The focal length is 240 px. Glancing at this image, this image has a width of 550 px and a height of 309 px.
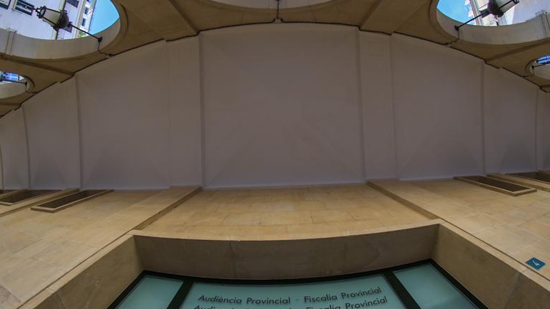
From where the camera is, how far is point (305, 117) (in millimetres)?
9277

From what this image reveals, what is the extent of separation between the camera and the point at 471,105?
33.0ft

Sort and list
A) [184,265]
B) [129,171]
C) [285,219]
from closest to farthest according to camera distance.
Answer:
1. [184,265]
2. [285,219]
3. [129,171]

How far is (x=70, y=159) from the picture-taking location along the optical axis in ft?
35.1

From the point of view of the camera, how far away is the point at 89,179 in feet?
33.6

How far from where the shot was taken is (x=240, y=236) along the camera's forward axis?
4.43m

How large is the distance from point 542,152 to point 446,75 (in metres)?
7.14

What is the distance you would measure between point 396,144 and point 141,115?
33.3 feet

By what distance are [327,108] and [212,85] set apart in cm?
442

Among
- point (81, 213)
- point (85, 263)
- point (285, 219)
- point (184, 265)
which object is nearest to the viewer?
point (85, 263)

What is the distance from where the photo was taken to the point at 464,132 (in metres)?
9.91

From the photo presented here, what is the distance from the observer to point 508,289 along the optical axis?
3125 millimetres

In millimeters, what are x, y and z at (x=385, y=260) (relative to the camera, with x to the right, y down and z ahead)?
(2200, 2127, 4406)

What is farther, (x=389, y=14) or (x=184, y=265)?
(x=389, y=14)

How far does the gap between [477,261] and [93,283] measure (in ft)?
20.5

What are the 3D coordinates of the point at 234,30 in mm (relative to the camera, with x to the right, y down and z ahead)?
(-1447, -4427, 9188)

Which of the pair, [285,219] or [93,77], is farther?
[93,77]

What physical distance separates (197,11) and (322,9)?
13.0ft

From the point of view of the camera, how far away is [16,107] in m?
12.3

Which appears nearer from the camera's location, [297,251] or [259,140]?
[297,251]

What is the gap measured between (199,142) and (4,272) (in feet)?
20.2

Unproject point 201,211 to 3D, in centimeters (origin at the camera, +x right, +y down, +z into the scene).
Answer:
(-194, 157, 622)

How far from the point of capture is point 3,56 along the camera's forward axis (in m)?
8.51
